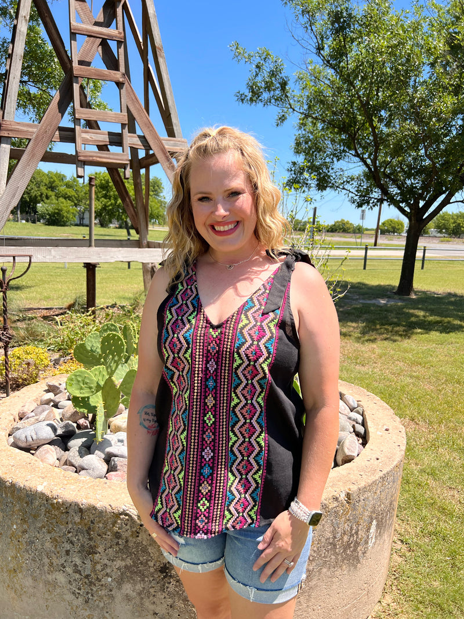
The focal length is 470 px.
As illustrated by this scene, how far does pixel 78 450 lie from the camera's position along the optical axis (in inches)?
99.7

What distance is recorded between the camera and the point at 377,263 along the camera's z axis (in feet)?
76.4

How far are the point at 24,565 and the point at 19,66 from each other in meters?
5.51

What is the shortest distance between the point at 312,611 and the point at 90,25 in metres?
5.98

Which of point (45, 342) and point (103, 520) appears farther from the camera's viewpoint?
point (45, 342)

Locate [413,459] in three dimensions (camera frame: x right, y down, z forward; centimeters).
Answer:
(151, 124, 388)

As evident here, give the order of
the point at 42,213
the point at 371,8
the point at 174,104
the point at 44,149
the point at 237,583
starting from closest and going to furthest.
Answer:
the point at 237,583
the point at 44,149
the point at 174,104
the point at 371,8
the point at 42,213

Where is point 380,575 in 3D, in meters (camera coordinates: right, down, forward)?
(0.74, 1.32, 2.32)

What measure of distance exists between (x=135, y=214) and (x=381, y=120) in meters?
6.24

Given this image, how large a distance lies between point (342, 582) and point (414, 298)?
37.0 feet

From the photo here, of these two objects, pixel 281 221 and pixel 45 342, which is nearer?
pixel 281 221

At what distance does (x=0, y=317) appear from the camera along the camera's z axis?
612cm

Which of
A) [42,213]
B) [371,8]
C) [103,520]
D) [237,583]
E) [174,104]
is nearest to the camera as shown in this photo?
[237,583]

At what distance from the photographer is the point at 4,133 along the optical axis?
198 inches

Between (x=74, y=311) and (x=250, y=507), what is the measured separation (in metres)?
5.83

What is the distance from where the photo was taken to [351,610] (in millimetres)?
2180

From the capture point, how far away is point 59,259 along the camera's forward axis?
549 centimetres

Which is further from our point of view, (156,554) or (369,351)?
(369,351)

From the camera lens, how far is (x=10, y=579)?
197 cm

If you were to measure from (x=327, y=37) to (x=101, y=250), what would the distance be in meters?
7.78

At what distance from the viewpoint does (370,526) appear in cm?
208

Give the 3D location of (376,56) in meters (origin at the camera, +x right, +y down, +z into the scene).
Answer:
(2.80, -4.91, 9.08)

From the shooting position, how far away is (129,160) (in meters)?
5.23
